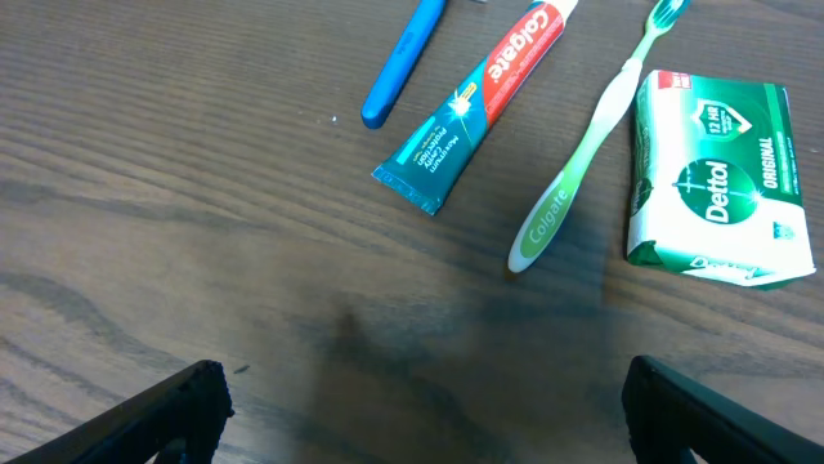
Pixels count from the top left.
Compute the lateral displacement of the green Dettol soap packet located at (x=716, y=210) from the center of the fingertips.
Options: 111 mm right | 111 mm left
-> 111 mm right
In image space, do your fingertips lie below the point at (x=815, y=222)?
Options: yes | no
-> yes
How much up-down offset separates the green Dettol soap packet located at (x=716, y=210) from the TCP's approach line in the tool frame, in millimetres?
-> 13 mm up
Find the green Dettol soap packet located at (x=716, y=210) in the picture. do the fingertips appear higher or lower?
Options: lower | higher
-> lower
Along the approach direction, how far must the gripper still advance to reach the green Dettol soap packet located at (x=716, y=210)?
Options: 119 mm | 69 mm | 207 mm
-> 69 mm
